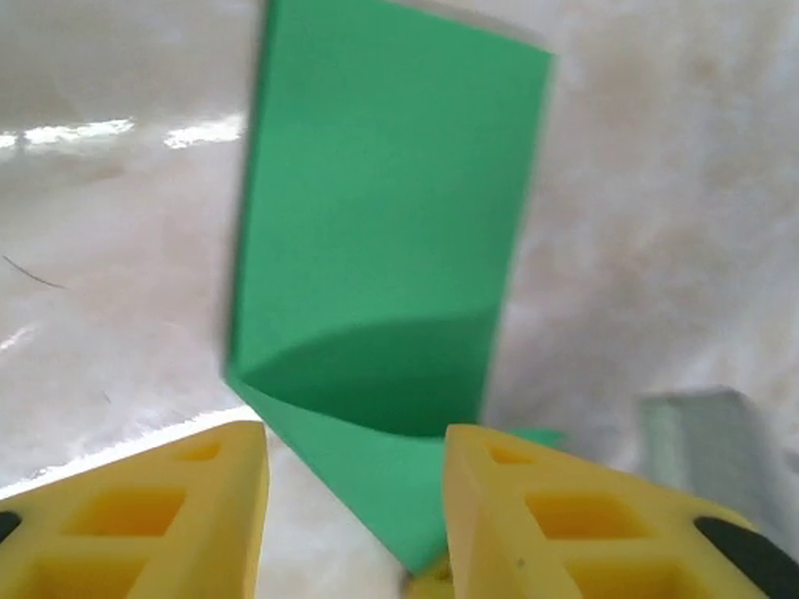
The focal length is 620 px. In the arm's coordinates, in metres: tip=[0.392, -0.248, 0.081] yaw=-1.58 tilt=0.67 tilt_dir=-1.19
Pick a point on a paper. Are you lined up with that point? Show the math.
Paper: pixel (386, 204)
Going straight down, the gripper lands at: (188, 320)
Offset right in the picture ≈ 0.057 m
Offset up in the picture ≈ 0.023 m
Picture right, in the arm's axes = (cos(yaw), sin(yaw)) = (cos(-1.58), sin(-1.58)) = (-0.009, -1.000)
Picture up, in the arm's axes = (-sin(yaw), cos(yaw)) = (1.000, -0.009)
Move = offset right * picture right + offset up * picture up = 0.057 * (-0.009, -1.000) + 0.023 * (1.000, -0.009) = (0.022, -0.057) m
Target = tip + move = (0.392, -0.248) + (0.022, -0.057) = (0.414, -0.305) m
Distance to move = sqrt(0.022^2 + (-0.057)^2) = 0.061 m
Lined up (within 0.02 m)? 0.061 >= 0.02, so no
